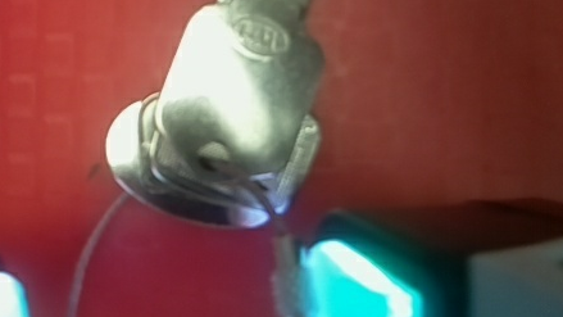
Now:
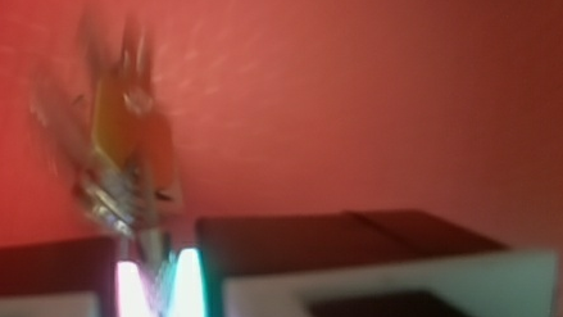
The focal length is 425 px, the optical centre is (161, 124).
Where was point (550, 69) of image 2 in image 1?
out of view
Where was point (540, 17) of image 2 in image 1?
out of view
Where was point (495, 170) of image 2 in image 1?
out of view
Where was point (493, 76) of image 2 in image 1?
out of view
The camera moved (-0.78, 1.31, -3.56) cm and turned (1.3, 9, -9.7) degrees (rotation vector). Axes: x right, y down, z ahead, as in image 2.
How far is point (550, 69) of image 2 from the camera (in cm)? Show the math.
Match in image 1: out of view, so can't triangulate
Depth by eye: about 11.2 cm
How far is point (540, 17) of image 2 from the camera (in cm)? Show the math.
Match in image 1: out of view, so can't triangulate
Depth by eye: about 11.2 cm
